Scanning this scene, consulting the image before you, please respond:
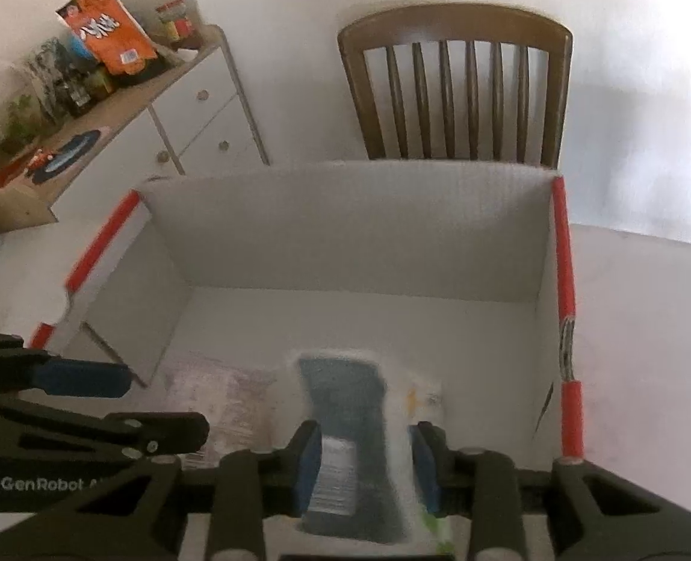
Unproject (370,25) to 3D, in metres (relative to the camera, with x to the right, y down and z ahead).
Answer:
(0.041, -0.493, 0.763)

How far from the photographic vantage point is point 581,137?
862mm

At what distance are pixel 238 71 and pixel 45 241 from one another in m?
0.653

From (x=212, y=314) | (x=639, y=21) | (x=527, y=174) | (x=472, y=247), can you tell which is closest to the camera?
(x=527, y=174)

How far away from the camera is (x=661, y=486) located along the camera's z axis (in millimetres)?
182

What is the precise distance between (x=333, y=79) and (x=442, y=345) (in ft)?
2.725

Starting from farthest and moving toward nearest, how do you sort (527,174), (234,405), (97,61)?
(97,61)
(234,405)
(527,174)

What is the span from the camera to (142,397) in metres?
0.294

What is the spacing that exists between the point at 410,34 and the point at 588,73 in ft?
1.213

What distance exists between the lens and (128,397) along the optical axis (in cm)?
28.3

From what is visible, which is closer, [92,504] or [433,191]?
[92,504]

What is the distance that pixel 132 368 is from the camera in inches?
11.24

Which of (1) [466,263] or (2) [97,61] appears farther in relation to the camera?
(2) [97,61]

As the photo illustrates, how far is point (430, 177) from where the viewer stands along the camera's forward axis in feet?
0.748

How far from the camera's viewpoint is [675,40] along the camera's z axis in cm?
61.0

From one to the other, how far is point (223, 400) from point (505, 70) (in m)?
0.832

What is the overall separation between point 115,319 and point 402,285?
0.637 ft

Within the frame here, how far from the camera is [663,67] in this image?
0.665 m

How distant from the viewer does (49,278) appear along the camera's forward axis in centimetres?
43.9

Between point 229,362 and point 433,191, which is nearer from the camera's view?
point 433,191

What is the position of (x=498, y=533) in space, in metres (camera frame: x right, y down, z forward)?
(0.023, 0.039, 0.058)

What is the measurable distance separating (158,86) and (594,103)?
34.34 inches

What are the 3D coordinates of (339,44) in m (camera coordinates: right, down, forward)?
(-0.018, -0.468, 0.798)
